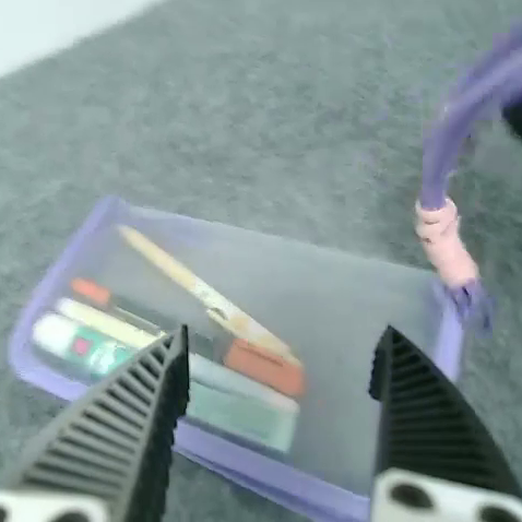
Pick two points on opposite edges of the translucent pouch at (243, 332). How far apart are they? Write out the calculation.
Actual span: about 13.9 cm
Opposite edges: (185, 454), (289, 240)
Span in the image = sqrt((289 - 185)^2 + (454 - 240)^2) = 238 px
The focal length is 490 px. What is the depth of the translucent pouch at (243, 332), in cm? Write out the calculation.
Depth = focal length * actual span / span in the image = 490 * 13.9 / 238 = 28.6 cm
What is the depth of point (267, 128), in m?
0.372
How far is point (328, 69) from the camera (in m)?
0.409
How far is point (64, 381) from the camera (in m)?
0.245
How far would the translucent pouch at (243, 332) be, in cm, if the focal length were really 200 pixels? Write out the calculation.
Depth = focal length * actual span / span in the image = 200 * 13.9 / 238 = 11.7 cm
